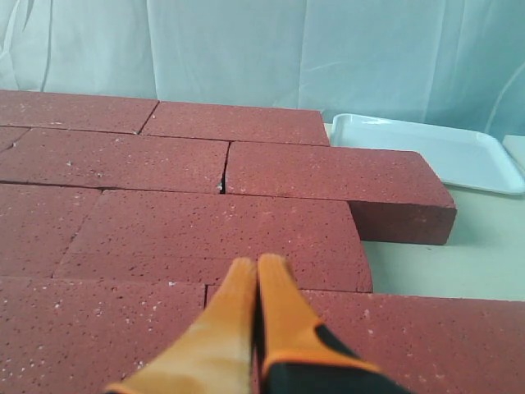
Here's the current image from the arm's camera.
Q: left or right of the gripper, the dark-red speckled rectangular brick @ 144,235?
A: Left
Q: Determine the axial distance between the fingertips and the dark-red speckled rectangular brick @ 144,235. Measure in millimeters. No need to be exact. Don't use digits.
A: One hundred ninety-eight millimetres
